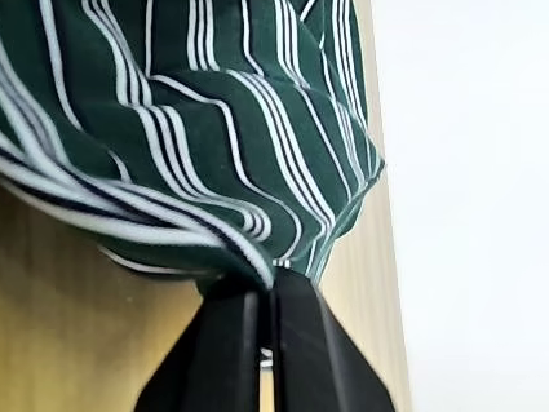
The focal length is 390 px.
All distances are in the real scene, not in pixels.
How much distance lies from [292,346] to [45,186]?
61 millimetres

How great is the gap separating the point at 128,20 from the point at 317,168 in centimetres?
7.5

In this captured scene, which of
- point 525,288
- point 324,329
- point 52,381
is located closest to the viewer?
point 324,329

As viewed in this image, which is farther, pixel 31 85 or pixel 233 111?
pixel 233 111

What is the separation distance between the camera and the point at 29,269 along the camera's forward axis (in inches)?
3.88

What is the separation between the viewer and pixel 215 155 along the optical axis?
4.54 inches

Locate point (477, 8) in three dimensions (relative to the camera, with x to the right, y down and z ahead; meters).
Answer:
(0.297, -0.291, 0.662)

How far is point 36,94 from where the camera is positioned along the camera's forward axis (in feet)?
0.288

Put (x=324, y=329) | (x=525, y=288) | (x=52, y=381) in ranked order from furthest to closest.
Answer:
(x=525, y=288) > (x=52, y=381) > (x=324, y=329)

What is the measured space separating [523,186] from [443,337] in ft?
0.834

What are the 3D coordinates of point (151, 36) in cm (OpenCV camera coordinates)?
(-3.6, -4.9, 11.6)

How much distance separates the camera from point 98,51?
100 mm

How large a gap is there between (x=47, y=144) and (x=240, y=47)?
3.23 inches

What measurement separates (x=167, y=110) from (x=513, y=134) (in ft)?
2.157

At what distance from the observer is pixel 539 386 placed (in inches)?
23.61

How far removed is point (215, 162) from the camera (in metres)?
0.115

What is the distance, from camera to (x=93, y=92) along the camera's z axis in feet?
0.323

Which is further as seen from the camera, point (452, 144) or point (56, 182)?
point (452, 144)

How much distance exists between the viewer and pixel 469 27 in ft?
2.195

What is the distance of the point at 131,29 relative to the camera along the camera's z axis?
0.112 meters

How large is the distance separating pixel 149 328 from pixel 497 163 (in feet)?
2.107

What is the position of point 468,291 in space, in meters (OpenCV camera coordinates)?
(0.297, 0.134, 0.641)
